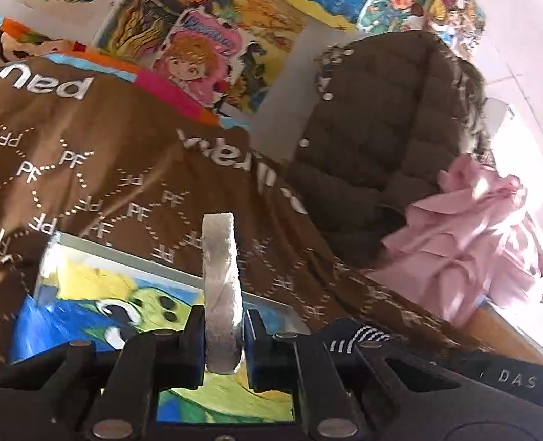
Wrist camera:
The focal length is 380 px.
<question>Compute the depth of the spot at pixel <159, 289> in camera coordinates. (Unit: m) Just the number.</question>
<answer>0.454</answer>
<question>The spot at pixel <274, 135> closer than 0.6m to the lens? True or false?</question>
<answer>False.</answer>
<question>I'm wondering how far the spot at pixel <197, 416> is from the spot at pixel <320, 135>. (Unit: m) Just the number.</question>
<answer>0.766</answer>
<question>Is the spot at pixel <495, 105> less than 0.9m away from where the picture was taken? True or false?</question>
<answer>False.</answer>
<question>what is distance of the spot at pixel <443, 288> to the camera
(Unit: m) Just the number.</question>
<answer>0.606</answer>
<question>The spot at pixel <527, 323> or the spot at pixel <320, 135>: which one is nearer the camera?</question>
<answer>spot at pixel <527, 323></answer>
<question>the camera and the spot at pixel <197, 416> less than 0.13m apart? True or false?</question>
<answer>False.</answer>
